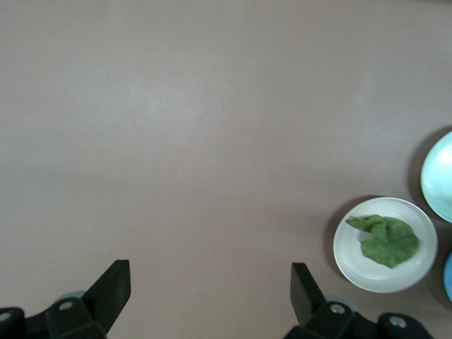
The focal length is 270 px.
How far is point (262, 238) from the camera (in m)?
0.587
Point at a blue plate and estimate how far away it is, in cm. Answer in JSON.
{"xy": [436, 169], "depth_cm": 53.2}
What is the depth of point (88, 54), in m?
0.565
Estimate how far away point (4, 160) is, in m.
0.609
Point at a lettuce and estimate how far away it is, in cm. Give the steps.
Location: (393, 244)
Edge pixels: (373, 214), (400, 262)
Span in the image = sqrt((400 - 373)**2 + (262 - 214)**2) = 55 px
Actual span ~ 11.3 cm
Depth = focal length * actual span / span in the image = 270 * 11.3 / 55 = 55.5 cm
